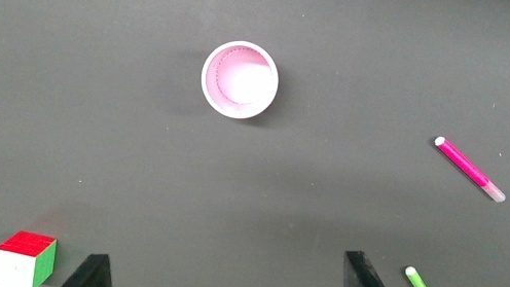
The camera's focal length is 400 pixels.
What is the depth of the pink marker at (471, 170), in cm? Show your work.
Real span ~ 13.4 cm
Opposite edges: (437, 138), (503, 200)
Apparent span = sqrt((503 - 437)**2 + (200 - 138)**2) = 91 px
Depth = focal length * real span / apparent span = 400 * 13.4 / 91 = 58.9 cm
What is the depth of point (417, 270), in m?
0.599
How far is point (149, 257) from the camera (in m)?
0.609
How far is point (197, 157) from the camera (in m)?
0.583
